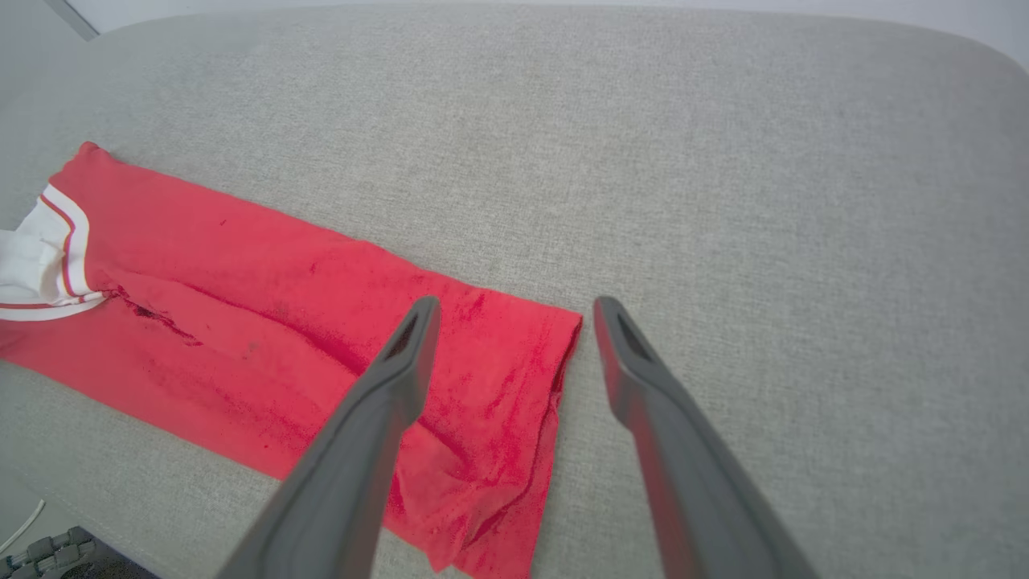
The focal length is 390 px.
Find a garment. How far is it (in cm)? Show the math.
Position in the image: (194, 306)
Endpoints: (243, 463), (325, 230)
Size in pixels = sqrt((325 - 243)^2 + (463 - 230)^2) = 247 px
Physical size: about 13.5 cm
Depth = focal length * physical size / size in pixels = 390 * 13.5 / 247 = 21.3 cm
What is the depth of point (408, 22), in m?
0.37
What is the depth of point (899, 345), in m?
0.18
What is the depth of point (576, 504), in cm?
17.4
